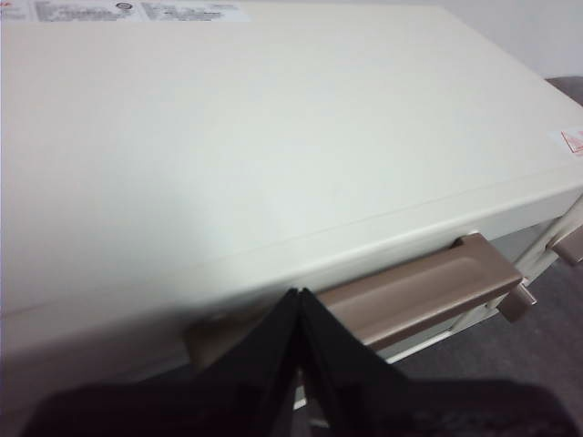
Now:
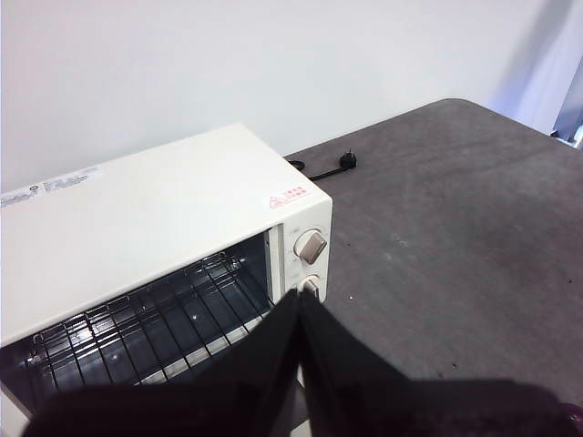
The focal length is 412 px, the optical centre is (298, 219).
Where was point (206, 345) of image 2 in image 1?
hidden
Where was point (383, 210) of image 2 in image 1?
hidden
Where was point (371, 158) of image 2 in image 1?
hidden
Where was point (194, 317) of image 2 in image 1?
hidden
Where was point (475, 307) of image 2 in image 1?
out of view
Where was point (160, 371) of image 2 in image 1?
hidden
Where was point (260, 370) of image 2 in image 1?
on the gripper
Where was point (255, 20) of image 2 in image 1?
out of view
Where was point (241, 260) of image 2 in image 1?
hidden
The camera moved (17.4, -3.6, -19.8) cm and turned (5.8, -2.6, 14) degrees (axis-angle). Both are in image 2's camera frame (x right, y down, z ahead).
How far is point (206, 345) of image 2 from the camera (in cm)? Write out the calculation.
Same point in image 1: hidden, so can't triangulate
Estimated depth ~ 47.1 cm
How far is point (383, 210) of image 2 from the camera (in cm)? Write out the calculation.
Same point in image 1: hidden, so can't triangulate
Estimated depth ~ 73.9 cm
